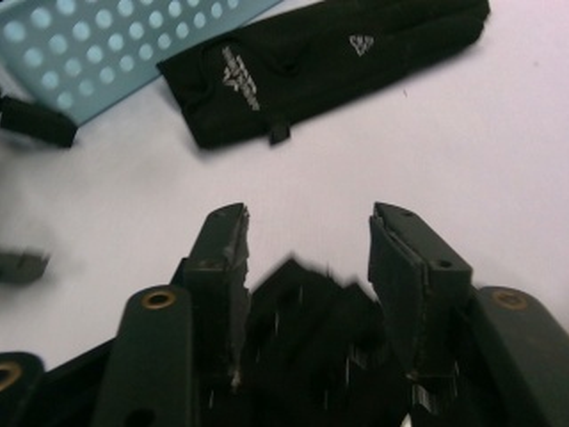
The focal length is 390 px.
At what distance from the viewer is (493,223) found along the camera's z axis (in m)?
0.182

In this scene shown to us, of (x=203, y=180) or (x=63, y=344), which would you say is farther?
(x=203, y=180)

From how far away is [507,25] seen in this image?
0.842 feet

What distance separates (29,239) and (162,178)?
3.17 inches

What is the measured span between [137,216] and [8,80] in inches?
4.75

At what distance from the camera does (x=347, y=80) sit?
23.4 cm

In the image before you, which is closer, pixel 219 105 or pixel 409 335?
pixel 409 335

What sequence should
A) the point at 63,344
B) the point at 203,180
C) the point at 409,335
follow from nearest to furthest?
the point at 409,335
the point at 63,344
the point at 203,180

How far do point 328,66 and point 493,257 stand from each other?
0.143 m

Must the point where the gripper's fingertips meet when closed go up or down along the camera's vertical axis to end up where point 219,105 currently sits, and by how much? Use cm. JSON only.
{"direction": "up", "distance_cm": 7.2}

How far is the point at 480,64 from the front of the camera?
240 mm

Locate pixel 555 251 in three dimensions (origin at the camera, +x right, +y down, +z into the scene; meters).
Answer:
(0.119, 0.017, 0.171)

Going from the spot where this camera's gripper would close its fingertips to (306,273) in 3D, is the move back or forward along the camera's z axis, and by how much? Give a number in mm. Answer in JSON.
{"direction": "forward", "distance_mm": 65}

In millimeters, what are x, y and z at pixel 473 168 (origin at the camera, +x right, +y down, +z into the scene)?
(97, -23, 200)

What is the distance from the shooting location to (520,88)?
0.739 ft

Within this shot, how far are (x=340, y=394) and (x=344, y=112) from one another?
6.10 inches

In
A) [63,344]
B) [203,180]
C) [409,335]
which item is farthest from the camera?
[203,180]

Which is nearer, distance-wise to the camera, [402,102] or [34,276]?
[34,276]

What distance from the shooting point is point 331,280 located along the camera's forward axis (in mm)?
175

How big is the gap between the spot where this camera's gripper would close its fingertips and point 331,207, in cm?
8.8

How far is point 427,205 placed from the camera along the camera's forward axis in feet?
0.627

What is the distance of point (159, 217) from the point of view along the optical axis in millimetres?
209

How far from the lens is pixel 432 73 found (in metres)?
0.240

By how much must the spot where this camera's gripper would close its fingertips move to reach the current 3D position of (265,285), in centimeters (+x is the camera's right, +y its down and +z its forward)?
(-1.5, 2.4, 6.3)

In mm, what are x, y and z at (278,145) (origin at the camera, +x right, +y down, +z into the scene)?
(-4, -40, 225)

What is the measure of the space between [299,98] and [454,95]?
0.091 m

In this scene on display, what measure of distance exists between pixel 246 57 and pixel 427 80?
113 mm
